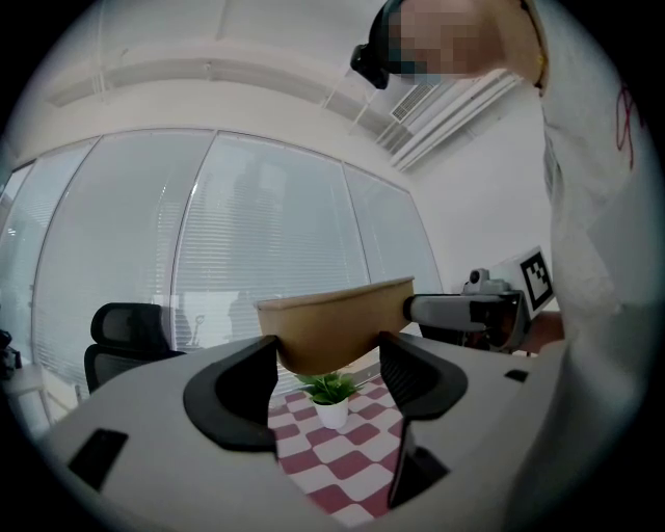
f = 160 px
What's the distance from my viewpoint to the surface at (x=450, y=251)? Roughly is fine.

1.5 metres

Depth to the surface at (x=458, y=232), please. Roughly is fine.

1.4 metres

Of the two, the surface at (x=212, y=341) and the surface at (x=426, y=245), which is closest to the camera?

the surface at (x=212, y=341)

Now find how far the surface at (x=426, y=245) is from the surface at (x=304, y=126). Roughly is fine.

1.8 metres

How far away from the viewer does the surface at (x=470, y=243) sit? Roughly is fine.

1.3 metres

